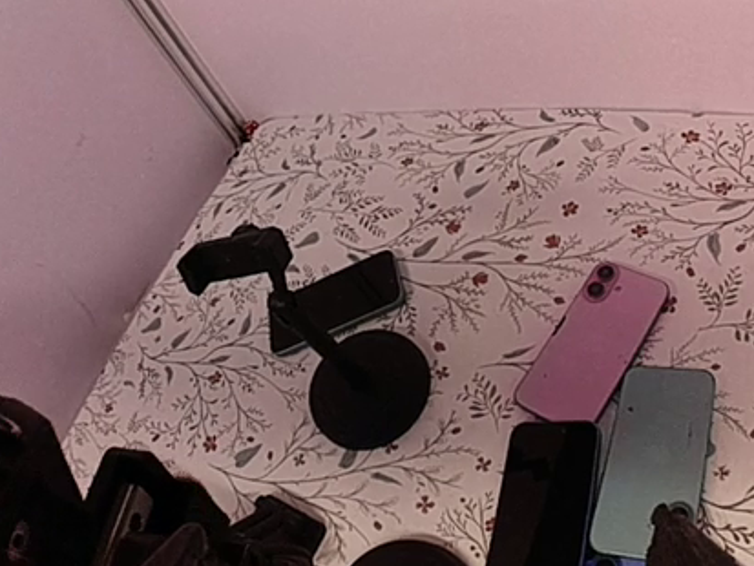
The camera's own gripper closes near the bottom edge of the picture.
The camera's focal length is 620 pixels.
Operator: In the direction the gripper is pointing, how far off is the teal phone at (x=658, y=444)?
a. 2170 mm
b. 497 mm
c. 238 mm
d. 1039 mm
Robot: c
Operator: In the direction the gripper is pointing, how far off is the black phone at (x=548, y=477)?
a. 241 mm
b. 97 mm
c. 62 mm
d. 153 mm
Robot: a
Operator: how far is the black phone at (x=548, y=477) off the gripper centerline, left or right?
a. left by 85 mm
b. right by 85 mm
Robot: b
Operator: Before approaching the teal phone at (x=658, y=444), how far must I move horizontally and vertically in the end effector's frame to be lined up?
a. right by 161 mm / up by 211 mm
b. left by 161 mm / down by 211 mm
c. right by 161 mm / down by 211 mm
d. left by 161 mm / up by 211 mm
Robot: c
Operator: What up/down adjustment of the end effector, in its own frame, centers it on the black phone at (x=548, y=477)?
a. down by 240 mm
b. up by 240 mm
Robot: a
